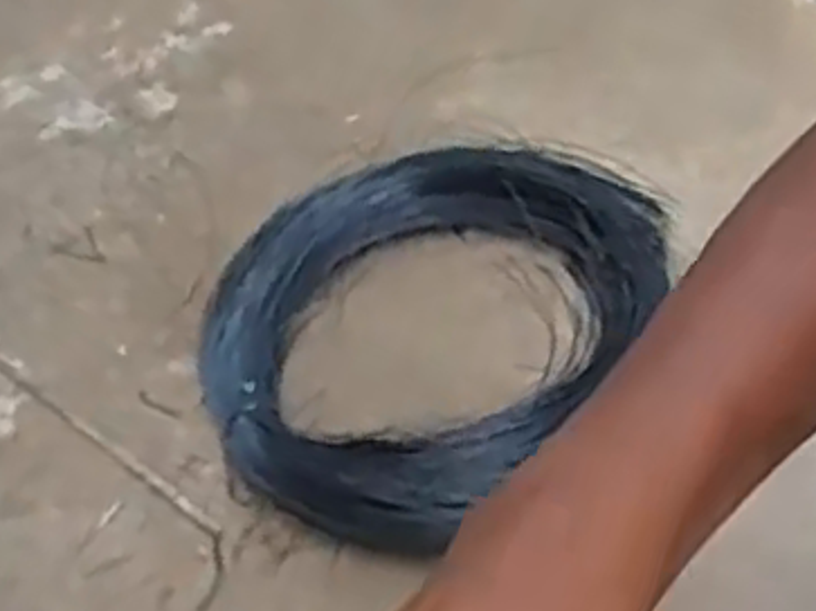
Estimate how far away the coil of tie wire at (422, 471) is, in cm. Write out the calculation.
Edges: (573, 157), (253, 489)
Actual size ≈ 31.3 cm
Size in pixels = √((573 - 253)² + (489 - 157)²) = 461 px
Focal length ≈ 1350 px
Distance = focal length · actual size / size in pixels = 1350 · 31.3 / 461 = 91.7 cm
